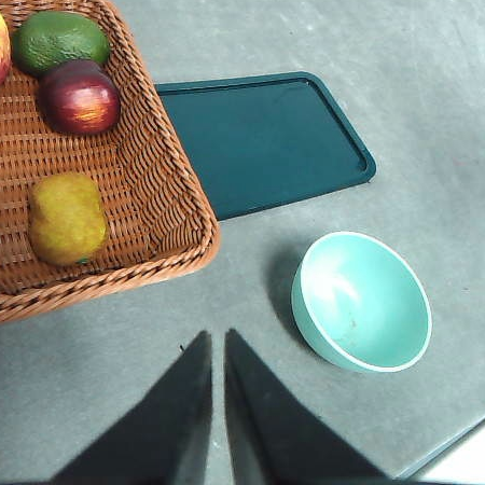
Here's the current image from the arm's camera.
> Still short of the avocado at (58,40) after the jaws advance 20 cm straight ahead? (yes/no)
Yes.
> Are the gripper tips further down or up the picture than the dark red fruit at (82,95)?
The gripper tips are further down in the picture.
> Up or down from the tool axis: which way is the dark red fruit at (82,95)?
You'd move up.
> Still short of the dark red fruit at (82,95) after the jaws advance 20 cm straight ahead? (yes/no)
Yes.
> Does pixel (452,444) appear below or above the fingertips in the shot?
Pixel (452,444) appears below the fingertips in the shot.
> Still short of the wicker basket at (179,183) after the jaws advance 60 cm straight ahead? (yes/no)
No.
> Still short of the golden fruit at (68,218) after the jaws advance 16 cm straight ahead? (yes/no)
Yes.
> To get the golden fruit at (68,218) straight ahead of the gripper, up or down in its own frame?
In gripper coordinates, the vertical direction toward the golden fruit at (68,218) is down.
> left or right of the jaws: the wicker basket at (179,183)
Should be left.
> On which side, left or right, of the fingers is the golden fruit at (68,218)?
Left, as far as I can tell.
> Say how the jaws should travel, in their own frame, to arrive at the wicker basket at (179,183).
Move the gripper 3.3 cm to the left, 3.2 cm down and 26.8 cm forward.
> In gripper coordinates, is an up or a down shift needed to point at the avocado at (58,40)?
For pointing at the avocado at (58,40), the required vertical shift in the tool frame is up.
